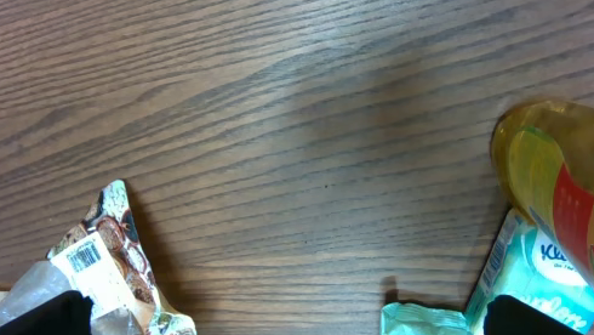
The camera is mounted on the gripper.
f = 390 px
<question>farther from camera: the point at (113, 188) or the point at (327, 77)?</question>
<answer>the point at (113, 188)</answer>
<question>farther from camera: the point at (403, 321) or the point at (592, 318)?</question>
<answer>the point at (403, 321)</answer>
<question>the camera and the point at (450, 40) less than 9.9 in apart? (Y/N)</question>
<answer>Y</answer>
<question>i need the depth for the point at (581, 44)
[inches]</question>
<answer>7.3 in</answer>
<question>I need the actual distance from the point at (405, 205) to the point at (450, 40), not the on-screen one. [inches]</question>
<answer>3.6 in</answer>
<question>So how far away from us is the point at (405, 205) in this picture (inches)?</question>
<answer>8.9 in</answer>
